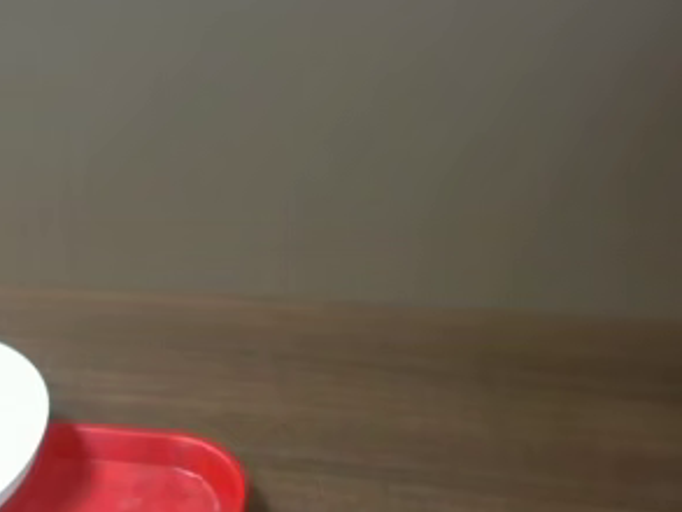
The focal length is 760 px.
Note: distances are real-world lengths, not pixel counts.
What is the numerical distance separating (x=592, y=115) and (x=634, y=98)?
0.029 m

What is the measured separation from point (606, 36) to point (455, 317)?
226 millimetres

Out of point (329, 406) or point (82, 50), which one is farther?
point (82, 50)

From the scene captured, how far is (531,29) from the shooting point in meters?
0.552

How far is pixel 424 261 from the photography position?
61.6 centimetres

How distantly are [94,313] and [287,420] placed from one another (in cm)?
21.4

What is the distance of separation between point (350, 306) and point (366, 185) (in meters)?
0.102

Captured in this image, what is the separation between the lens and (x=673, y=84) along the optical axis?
1.860ft

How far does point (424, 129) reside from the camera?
0.576 meters

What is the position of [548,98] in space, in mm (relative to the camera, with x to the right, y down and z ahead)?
(143, -110, 570)

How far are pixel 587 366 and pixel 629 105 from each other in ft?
0.609

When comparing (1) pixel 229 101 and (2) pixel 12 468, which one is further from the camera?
(1) pixel 229 101

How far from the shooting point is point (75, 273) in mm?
618

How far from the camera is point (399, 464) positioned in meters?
0.430

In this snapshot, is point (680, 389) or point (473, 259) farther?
point (473, 259)

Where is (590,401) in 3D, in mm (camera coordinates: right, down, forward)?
(160, 96, 513)

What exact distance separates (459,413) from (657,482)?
0.115 meters

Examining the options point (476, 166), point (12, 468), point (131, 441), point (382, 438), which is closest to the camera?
point (12, 468)

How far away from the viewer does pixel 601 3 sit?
0.547 meters

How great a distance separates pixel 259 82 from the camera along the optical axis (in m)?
0.563

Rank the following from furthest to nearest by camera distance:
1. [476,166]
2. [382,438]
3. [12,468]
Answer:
[476,166], [382,438], [12,468]

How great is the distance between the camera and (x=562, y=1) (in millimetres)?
546

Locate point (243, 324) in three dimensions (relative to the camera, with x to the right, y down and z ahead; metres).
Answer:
(-0.077, 0.054, 0.581)
